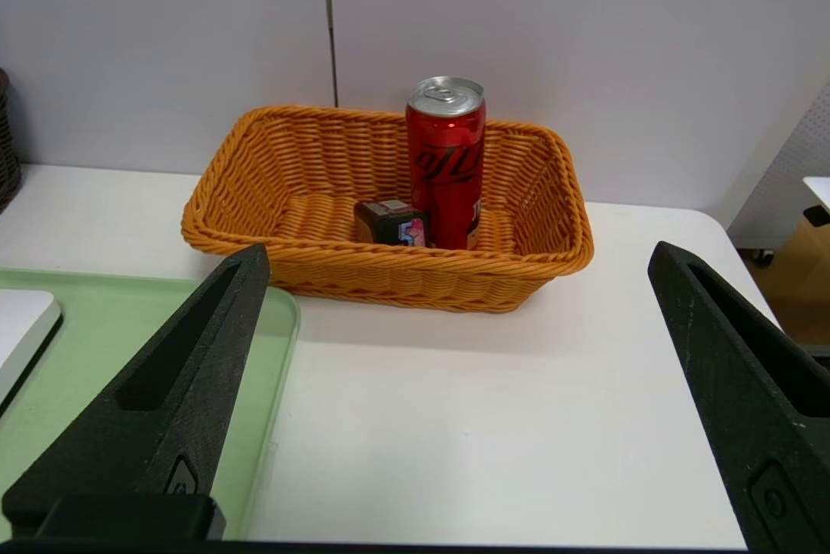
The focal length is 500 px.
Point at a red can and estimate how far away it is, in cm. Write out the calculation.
Pixel: (446, 102)
Edge pixels: (410, 163), (483, 163)
Apparent span = 483 − 410 = 73 px
Actual span ≈ 5.3 cm
Distance from the camera = focal length × actual span / apparent span = 500 × 5.3 / 73 = 36.3 cm
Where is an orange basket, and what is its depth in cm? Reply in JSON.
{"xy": [309, 160], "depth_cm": 48.6}
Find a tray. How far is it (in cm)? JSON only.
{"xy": [118, 308], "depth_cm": 39.8}
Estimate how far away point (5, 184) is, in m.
0.479
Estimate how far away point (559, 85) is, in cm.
44.5
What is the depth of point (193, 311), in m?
0.094
